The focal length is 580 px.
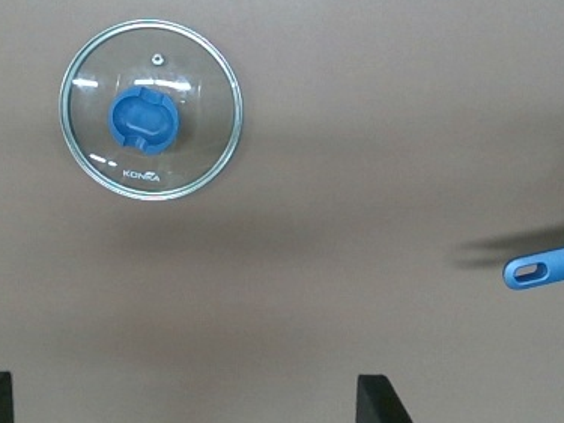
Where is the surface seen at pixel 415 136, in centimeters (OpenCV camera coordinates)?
(12.8, -7.3, 57.2)

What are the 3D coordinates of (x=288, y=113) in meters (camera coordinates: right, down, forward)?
(0.005, -0.093, 0.552)

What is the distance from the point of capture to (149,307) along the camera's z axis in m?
0.60

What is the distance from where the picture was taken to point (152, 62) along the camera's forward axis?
522 millimetres

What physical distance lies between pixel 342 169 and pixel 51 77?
290mm

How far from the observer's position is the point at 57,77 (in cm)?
51.9

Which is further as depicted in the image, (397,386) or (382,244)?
(397,386)

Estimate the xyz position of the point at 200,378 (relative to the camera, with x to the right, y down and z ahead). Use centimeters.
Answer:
(-8.9, 17.9, 63.8)

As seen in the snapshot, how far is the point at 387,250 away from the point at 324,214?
0.08m

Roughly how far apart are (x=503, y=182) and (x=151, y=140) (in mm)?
346

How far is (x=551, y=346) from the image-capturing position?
0.66 m

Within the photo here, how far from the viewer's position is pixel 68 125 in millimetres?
532

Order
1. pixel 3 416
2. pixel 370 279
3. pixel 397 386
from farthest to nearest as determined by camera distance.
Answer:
1. pixel 397 386
2. pixel 370 279
3. pixel 3 416

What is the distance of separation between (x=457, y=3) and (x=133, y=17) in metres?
0.30

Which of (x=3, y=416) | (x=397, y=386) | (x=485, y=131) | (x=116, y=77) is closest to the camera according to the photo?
(x=3, y=416)

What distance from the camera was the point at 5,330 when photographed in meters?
0.60

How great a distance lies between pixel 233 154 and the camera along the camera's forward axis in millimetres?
561

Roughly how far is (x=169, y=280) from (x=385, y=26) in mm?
326

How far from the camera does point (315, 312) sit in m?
0.62

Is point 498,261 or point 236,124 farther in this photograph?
point 498,261

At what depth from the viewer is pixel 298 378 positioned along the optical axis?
0.65m

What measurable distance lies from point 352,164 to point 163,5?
0.770 feet

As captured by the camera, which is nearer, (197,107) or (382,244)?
(197,107)
